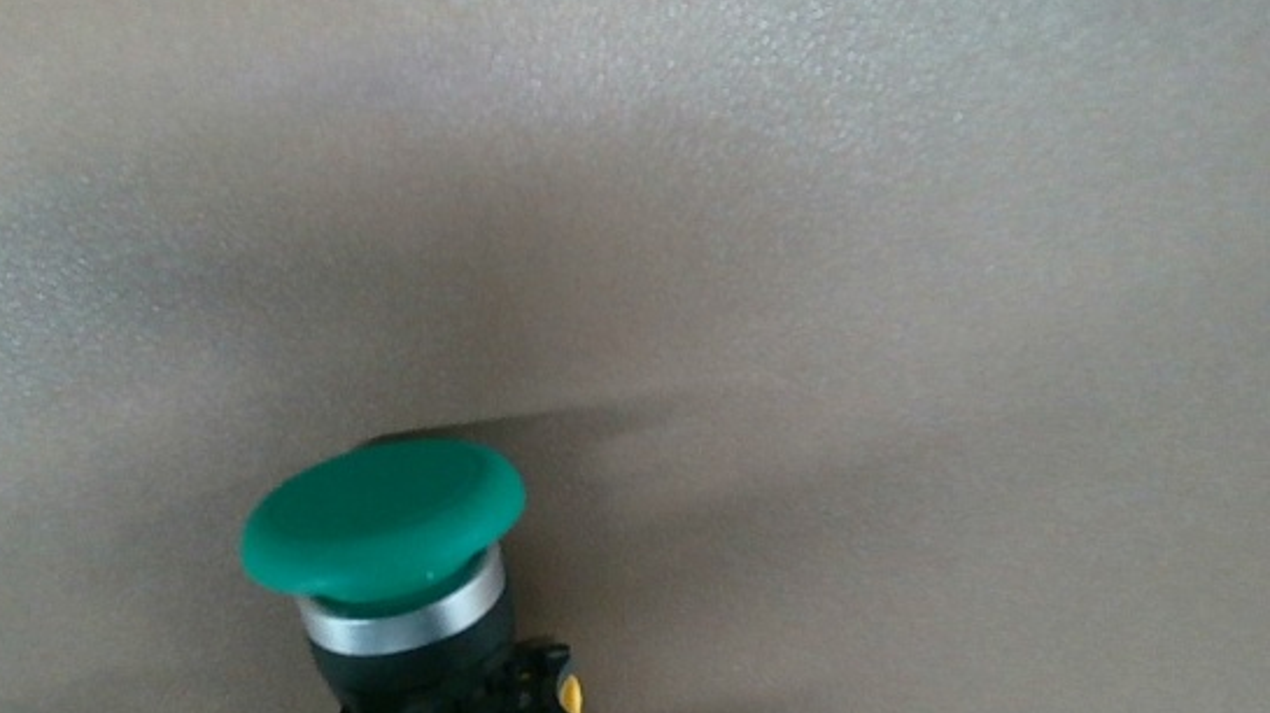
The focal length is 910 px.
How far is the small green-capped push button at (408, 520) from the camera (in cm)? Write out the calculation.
True size: about 3.8 cm
Endpoints: (249, 574), (521, 483)
Size in pixels = sqrt((521 - 249)^2 + (574 - 483)^2) = 287 px
Depth = focal length * true size / size in pixels = 910 * 3.8 / 287 = 12.0 cm
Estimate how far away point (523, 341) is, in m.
0.133
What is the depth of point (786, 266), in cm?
12.7
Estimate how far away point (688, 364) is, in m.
0.133
